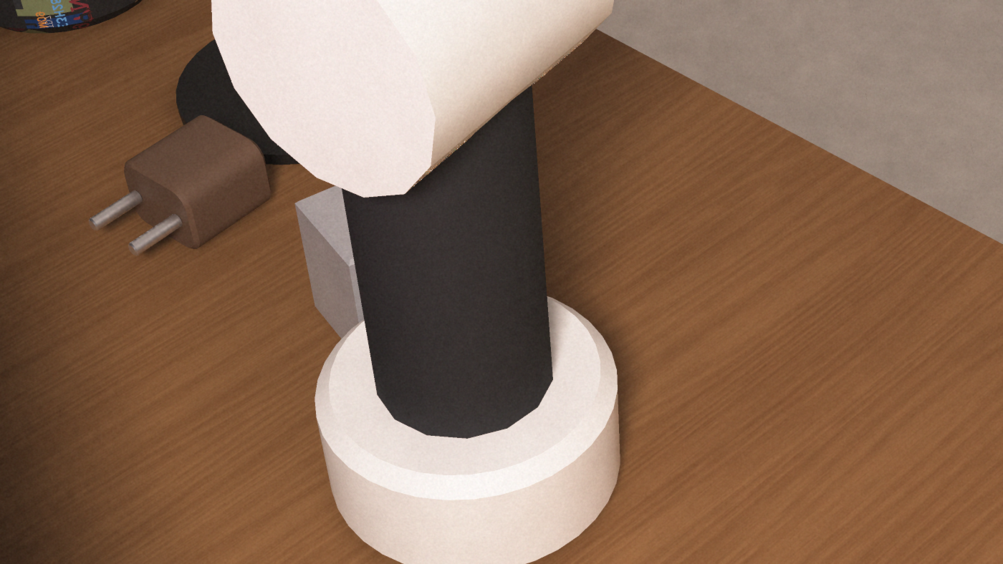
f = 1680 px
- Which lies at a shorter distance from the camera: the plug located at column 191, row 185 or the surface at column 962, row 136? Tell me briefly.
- The plug located at column 191, row 185 is closest.
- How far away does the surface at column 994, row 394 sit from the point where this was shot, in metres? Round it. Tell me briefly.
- That's 0.44m.
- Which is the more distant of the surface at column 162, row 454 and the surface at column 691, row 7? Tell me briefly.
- The surface at column 691, row 7 is more distant.
